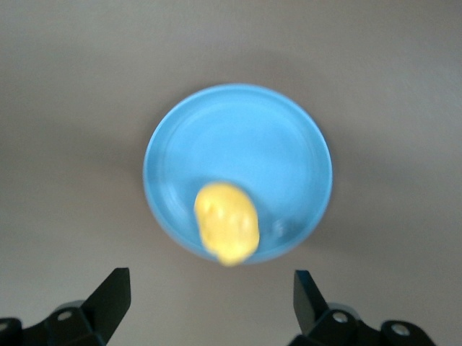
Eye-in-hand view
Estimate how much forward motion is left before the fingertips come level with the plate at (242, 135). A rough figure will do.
approximately 6 inches
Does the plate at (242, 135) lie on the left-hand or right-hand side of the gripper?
right
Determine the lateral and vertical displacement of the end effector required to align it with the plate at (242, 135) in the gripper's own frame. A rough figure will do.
right by 1 inch / up by 3 inches
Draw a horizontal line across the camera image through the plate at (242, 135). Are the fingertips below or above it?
below
